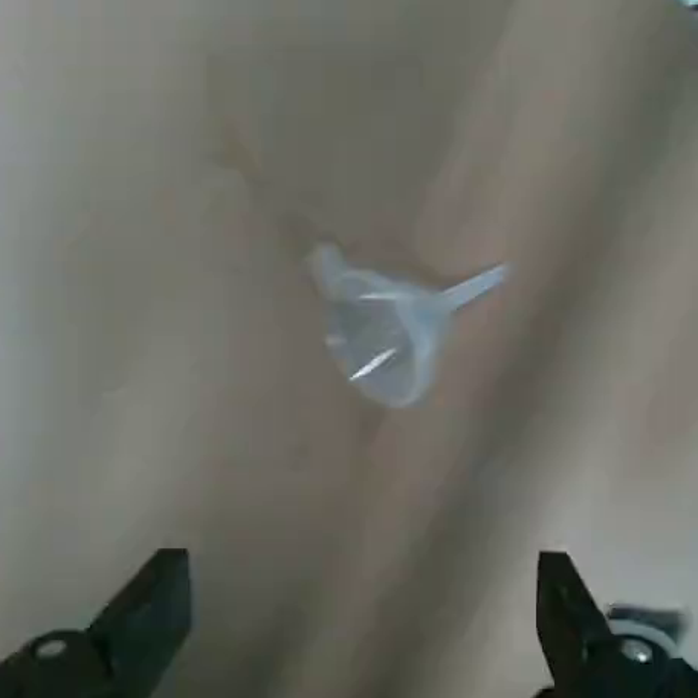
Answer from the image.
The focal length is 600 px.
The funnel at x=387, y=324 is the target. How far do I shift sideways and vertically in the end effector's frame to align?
You'd move 4mm left and 48mm up.
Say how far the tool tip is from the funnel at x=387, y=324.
It's 262mm.
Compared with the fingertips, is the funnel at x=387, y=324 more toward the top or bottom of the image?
The funnel at x=387, y=324 is closer to the top edge than the fingertips.
